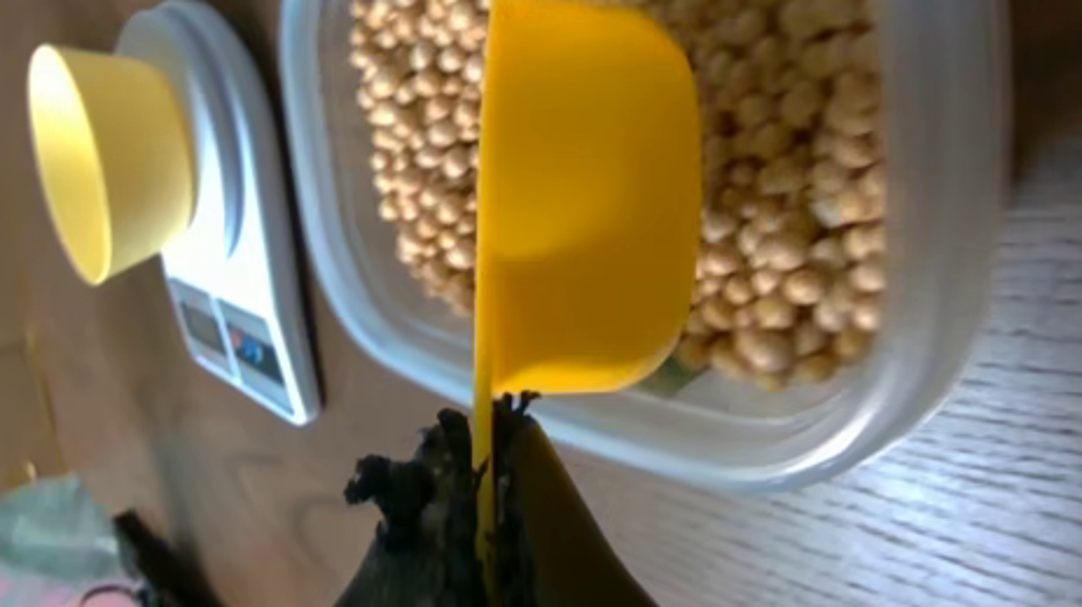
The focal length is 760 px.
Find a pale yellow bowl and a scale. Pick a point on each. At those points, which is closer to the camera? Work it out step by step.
Pale yellow bowl: at (111, 141), depth ~ 33.5 cm
Scale: at (230, 260), depth ~ 39.3 cm
Comparison: 33.5 < 39.3
Closer to the camera: pale yellow bowl
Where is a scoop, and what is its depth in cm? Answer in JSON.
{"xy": [590, 145], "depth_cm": 10.3}
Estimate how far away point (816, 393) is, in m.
0.122
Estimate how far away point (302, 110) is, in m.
0.207
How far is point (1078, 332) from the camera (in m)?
0.143
